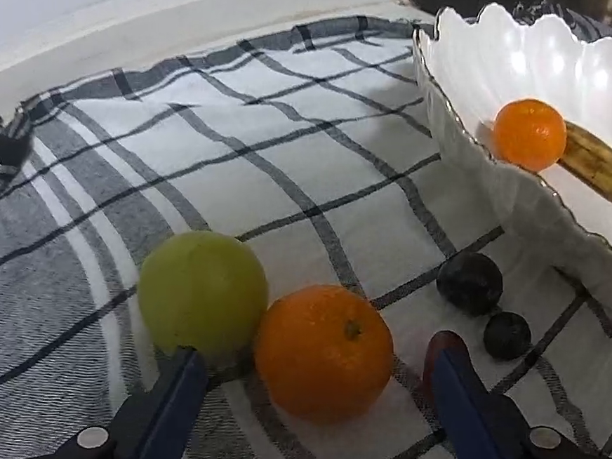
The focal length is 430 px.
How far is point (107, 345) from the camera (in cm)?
16.2
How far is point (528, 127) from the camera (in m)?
0.22
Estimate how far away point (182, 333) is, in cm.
13.6
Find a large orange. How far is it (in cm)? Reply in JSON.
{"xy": [324, 347], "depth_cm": 12.9}
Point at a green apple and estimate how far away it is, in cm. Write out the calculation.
Pixel: (203, 286)
Endpoints: (139, 282), (266, 307)
Span in the image = √((266 - 139)² + (307 - 282)²) = 129 px
Actual span ≈ 4.5 cm
Depth = focal length · actual span / span in the image = 430 · 4.5 / 129 = 15.0 cm
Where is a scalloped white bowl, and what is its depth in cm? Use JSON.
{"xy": [492, 62], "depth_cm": 27.8}
